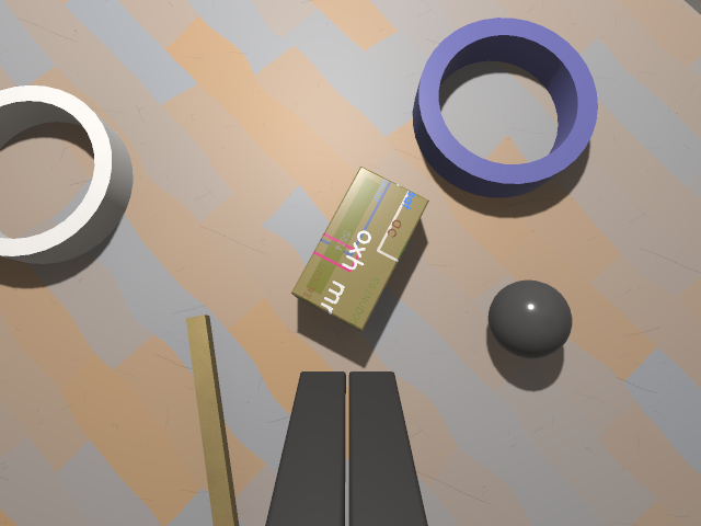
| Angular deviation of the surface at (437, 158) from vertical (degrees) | 0 |
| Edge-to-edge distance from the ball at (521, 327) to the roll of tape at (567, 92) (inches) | 2.0 |
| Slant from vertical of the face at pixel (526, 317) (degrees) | 65 |
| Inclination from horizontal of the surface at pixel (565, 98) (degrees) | 90 |
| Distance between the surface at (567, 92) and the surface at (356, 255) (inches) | 6.1 |
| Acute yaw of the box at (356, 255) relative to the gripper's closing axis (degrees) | 62 |
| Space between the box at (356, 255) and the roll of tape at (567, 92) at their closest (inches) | 1.0 |
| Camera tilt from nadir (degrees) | 10 |
